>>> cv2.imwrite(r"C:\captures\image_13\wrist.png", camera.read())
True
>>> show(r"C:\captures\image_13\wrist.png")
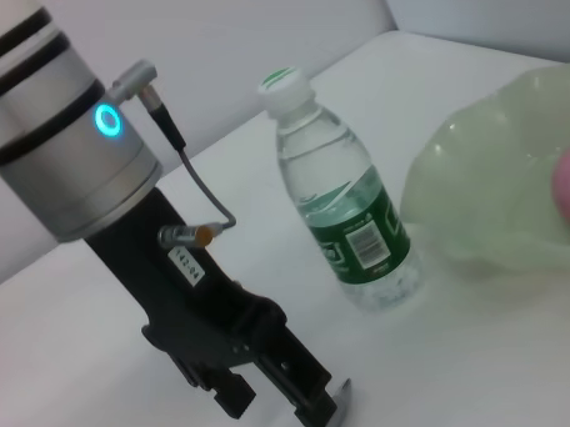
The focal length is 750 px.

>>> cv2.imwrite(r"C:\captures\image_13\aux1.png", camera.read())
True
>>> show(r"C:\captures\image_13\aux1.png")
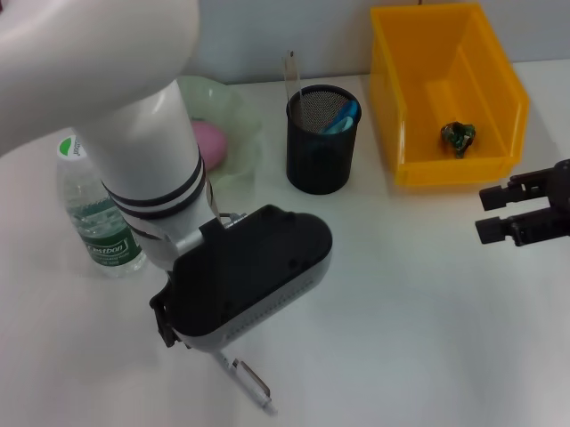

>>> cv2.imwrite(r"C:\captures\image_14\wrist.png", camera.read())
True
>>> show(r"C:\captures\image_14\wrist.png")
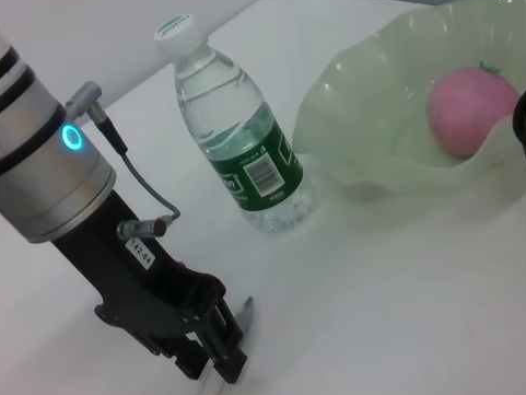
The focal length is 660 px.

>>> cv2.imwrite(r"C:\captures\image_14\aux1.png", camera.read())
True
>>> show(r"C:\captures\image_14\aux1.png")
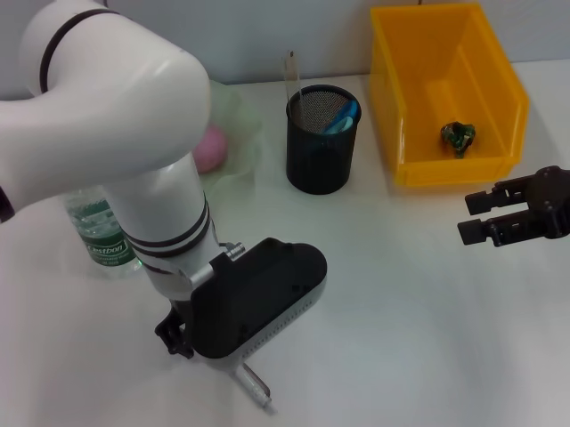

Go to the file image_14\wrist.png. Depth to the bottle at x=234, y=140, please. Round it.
47 centimetres

